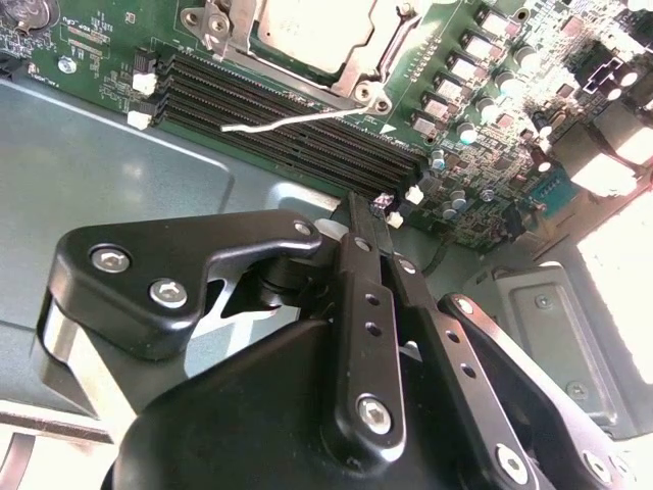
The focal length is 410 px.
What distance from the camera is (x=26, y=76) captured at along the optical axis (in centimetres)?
19.7

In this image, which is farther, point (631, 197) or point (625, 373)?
point (631, 197)

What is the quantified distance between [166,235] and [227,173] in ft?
0.456

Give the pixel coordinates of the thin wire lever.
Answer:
[297, 118]

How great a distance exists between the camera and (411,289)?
4.47 inches

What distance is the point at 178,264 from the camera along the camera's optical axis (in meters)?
0.080

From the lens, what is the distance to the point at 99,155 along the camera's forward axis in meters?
0.192

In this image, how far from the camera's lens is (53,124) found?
0.192m

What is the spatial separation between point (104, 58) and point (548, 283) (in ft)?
0.789

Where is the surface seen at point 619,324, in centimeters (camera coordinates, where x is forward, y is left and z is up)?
(17.2, -12.7, -3.5)

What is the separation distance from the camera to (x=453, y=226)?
252mm

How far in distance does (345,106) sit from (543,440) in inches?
6.30

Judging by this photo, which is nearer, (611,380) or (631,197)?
(611,380)

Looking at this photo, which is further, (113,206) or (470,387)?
(113,206)

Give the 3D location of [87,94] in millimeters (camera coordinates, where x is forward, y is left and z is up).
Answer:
(203, 121, 75)

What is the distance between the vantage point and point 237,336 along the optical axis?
6.67 inches

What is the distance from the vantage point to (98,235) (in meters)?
0.077

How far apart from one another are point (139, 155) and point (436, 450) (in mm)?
191
